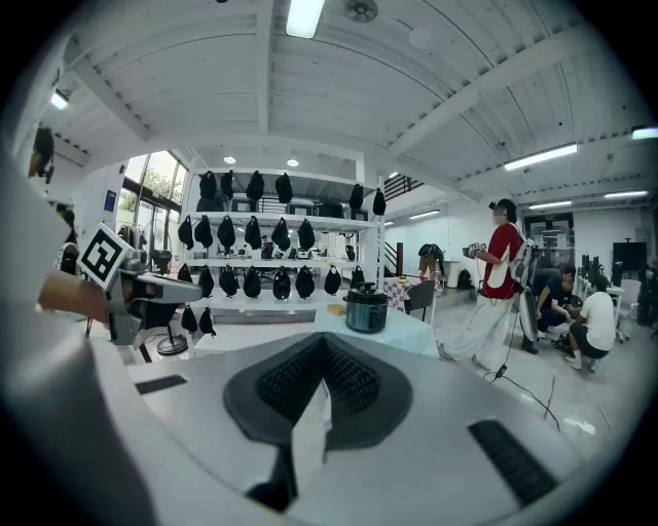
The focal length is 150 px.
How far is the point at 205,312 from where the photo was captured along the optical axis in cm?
112.2

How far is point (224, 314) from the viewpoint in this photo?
1.705 meters

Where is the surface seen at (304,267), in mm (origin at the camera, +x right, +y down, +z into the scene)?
(-200, 80, 1371)

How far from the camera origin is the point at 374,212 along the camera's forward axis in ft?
5.218

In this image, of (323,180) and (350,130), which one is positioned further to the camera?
(350,130)

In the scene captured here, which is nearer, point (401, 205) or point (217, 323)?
point (217, 323)

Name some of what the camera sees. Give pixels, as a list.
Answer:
- strip light [306,14]
- windows [153,204]

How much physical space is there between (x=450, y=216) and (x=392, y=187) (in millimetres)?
2240

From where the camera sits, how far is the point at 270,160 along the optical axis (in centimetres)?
287.2

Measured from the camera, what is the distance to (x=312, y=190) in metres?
1.755

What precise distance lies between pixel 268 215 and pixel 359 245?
1.324 metres

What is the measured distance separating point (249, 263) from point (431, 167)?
12.077 feet

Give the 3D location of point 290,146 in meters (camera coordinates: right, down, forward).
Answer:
(-0.524, -1.604, 1.892)

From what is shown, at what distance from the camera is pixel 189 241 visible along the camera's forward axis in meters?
1.051

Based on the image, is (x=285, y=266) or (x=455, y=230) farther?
(x=455, y=230)

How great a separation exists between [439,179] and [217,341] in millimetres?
4636

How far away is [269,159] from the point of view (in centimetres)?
286.7

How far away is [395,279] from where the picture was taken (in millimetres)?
2077
